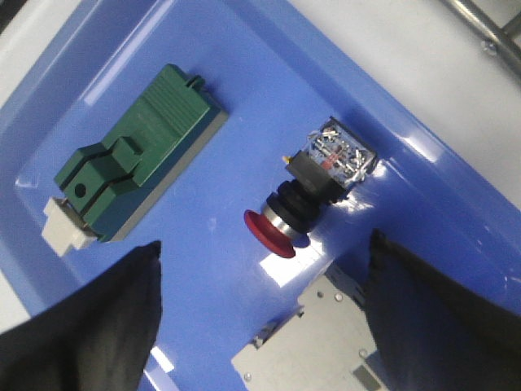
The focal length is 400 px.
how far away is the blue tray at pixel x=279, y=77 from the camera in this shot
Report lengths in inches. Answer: ~10 in
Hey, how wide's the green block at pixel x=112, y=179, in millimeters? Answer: ~50 mm
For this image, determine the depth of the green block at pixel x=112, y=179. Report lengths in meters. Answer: ~0.24 m
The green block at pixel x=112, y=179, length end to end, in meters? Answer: ~0.11 m
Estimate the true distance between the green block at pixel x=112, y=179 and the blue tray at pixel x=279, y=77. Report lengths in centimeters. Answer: ~12 cm
